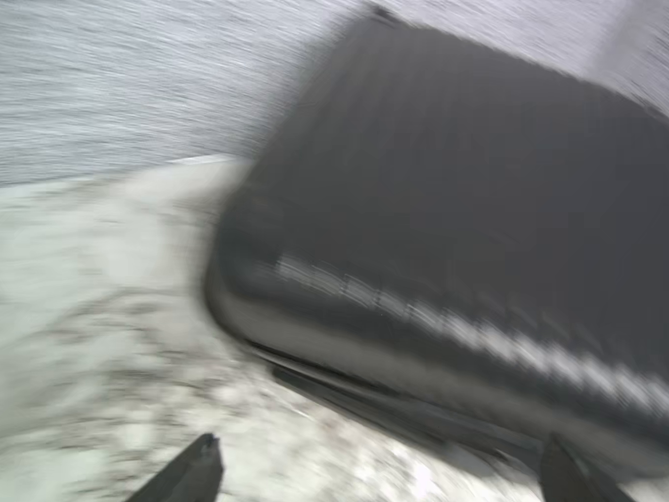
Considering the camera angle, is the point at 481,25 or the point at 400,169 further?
the point at 481,25

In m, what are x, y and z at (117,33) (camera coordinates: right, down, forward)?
(-0.243, -0.231, 0.416)

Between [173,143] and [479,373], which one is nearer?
[479,373]

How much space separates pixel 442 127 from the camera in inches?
9.72

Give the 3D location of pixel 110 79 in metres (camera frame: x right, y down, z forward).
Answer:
(-0.269, -0.195, 0.446)

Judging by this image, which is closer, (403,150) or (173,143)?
(403,150)

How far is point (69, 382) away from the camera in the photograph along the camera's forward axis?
0.350 m

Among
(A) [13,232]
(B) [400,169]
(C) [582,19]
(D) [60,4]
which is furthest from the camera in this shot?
(C) [582,19]

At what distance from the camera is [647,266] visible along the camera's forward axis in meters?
0.193

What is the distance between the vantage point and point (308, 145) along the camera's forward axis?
222mm

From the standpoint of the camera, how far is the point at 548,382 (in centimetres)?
16.7

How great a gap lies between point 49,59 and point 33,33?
25mm

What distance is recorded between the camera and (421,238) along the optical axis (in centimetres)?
19.0

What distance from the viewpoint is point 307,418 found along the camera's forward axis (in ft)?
1.116

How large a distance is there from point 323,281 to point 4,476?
34.2 cm

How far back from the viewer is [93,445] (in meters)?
0.323

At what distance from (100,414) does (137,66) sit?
372mm

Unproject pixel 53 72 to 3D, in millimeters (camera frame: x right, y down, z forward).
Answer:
(-318, -191, 427)

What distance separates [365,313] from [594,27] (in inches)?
29.91

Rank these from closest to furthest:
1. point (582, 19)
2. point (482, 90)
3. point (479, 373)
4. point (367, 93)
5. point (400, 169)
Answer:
point (479, 373), point (400, 169), point (367, 93), point (482, 90), point (582, 19)

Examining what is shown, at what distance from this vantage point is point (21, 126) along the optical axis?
1.490 ft

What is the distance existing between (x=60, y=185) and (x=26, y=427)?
278 mm

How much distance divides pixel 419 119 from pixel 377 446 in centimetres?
29.1
